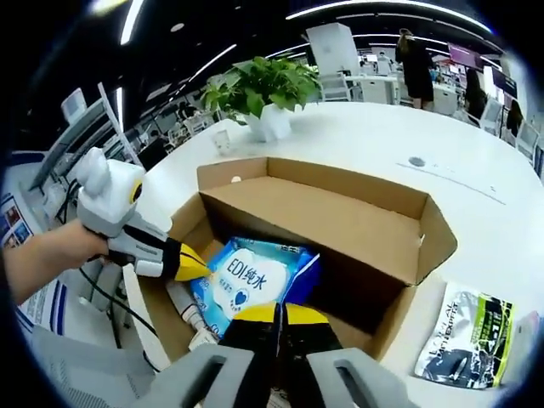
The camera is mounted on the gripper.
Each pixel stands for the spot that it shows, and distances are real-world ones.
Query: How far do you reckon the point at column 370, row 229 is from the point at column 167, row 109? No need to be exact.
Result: Straight line: 665 cm.
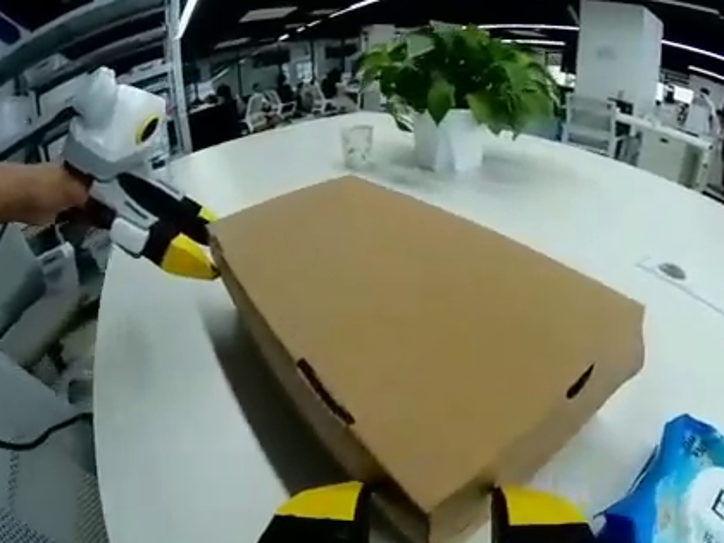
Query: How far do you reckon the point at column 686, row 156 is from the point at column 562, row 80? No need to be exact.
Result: Straight line: 328 cm.
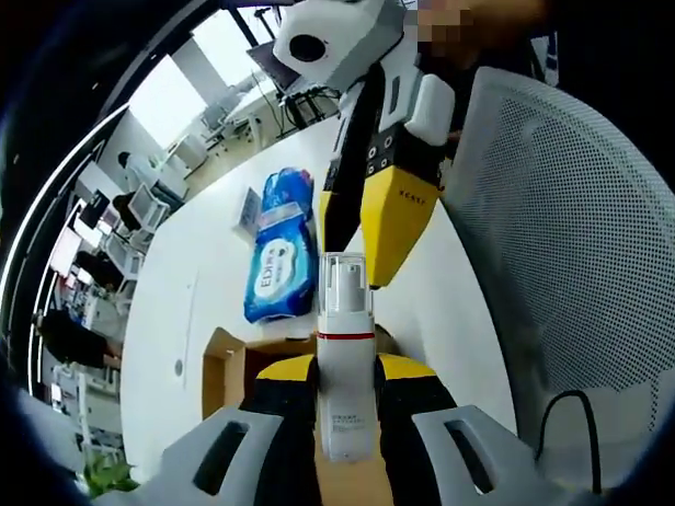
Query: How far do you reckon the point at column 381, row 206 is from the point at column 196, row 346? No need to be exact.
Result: Straight line: 50 cm.
